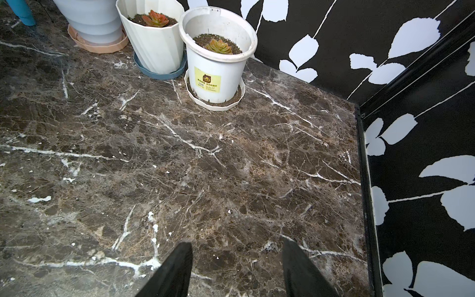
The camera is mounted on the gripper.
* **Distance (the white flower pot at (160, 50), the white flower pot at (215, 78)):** 0.140 meters.
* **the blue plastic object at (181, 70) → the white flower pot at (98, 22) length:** 0.194 meters.
